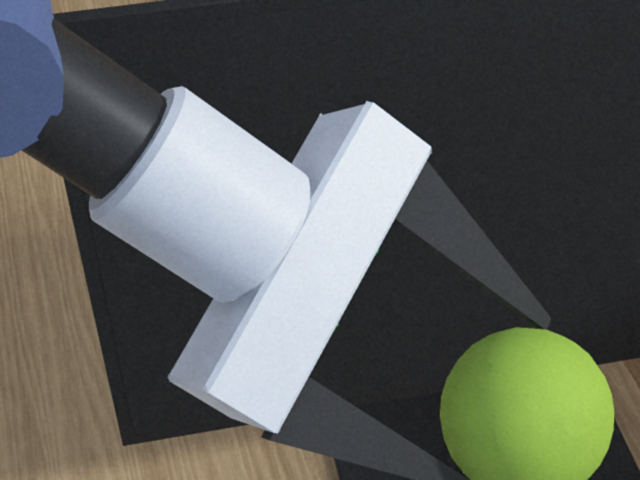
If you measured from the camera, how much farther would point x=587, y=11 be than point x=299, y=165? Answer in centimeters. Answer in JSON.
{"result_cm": 9.2}
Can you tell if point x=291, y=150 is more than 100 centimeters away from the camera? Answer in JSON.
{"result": false}
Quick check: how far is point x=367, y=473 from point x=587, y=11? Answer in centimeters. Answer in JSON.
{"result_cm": 41.6}
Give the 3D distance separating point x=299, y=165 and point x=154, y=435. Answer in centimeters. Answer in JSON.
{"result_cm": 31.6}
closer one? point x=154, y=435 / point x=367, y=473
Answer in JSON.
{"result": "point x=154, y=435"}
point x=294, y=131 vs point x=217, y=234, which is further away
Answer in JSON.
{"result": "point x=294, y=131"}
